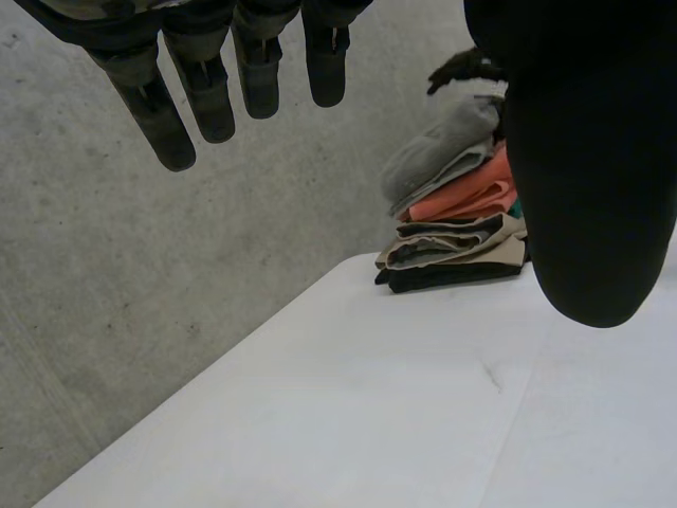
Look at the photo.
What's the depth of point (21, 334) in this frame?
547mm
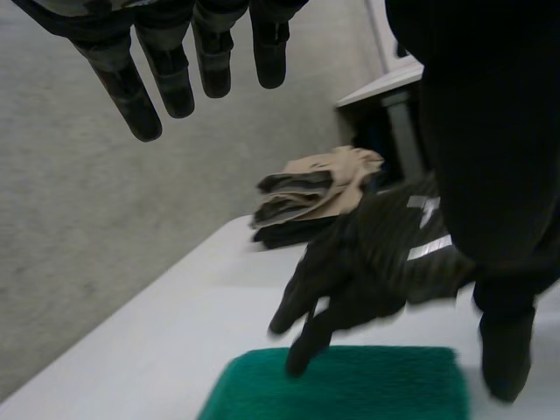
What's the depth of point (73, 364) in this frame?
560mm
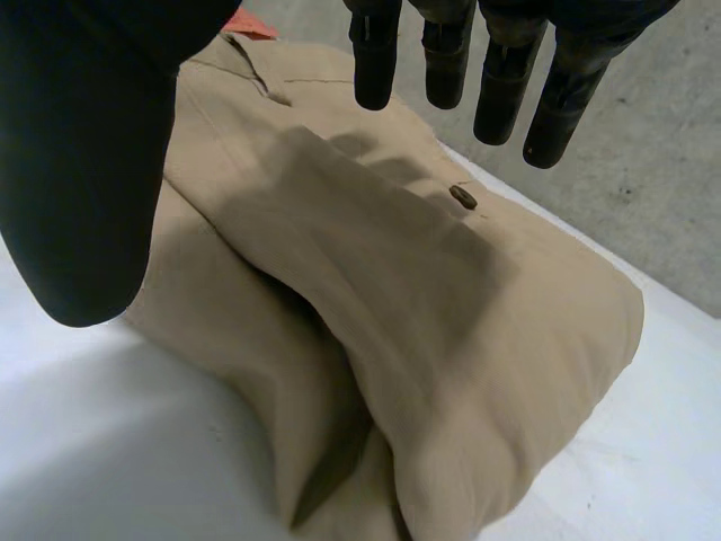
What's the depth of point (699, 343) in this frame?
424mm
